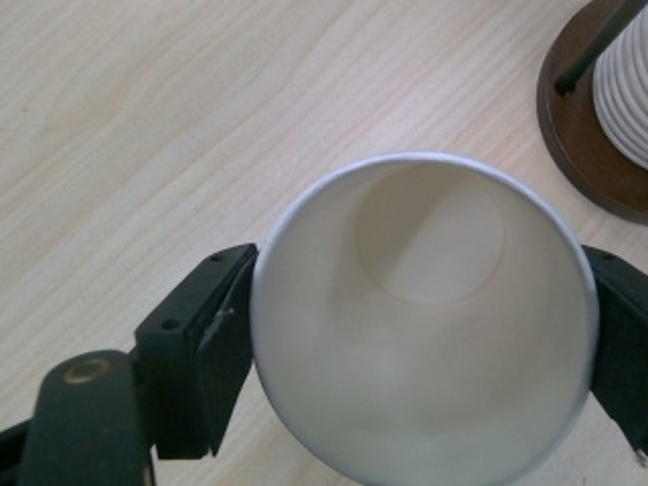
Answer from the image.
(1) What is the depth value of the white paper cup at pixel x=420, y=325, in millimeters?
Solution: 115 mm
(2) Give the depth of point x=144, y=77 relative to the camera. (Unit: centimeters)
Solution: 20.1 cm
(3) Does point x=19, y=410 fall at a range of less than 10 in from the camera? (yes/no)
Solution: yes
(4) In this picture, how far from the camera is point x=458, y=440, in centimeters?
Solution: 8.5 cm
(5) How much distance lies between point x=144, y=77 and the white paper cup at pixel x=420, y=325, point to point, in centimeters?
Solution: 16.5 cm
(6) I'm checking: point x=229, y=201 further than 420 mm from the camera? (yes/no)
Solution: no
